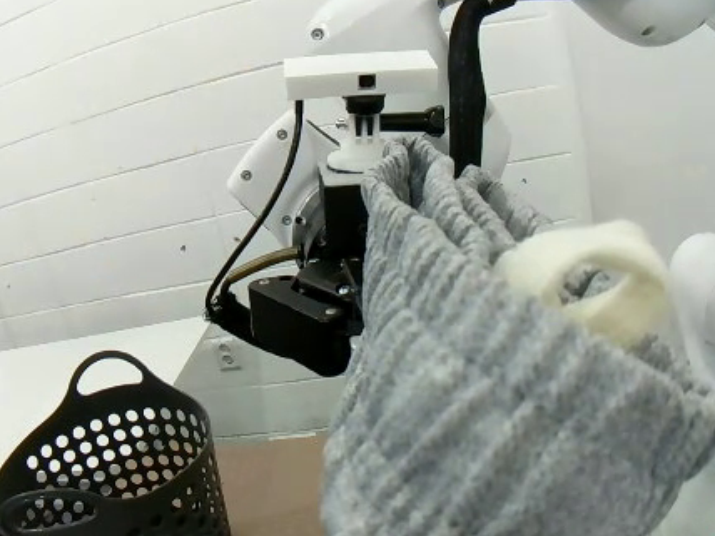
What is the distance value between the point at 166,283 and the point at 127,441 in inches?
48.36

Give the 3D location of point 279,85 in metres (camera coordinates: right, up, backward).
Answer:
(-0.214, 0.521, -1.664)

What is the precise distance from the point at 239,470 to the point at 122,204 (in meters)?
1.208

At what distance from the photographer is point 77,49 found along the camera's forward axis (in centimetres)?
160.0

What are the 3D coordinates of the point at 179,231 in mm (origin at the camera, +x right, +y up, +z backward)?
(-533, 115, -1767)

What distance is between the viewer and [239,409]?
2.063 metres

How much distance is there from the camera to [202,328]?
4.270 feet

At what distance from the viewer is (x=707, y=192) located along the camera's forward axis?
1599 mm

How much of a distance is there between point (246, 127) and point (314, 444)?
1.123 meters

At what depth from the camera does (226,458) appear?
32.11 inches

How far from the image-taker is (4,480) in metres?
0.510

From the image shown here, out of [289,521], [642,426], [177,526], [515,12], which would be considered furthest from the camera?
[515,12]

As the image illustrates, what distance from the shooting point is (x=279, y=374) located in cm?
201.2

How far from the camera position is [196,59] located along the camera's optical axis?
1.633m

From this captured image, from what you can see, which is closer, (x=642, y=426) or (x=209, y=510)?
(x=642, y=426)

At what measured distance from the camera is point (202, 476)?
520 millimetres

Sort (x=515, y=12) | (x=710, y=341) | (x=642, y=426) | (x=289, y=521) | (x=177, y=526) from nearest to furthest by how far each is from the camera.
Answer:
(x=642, y=426) < (x=177, y=526) < (x=710, y=341) < (x=289, y=521) < (x=515, y=12)

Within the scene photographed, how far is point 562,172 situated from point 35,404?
57.44 inches

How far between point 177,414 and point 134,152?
1300 millimetres

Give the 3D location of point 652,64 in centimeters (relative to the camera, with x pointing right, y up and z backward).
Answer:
(82.8, 57.3, -149.2)

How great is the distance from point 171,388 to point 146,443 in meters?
0.093

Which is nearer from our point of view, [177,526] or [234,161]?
[177,526]

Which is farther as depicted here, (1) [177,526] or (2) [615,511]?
(1) [177,526]
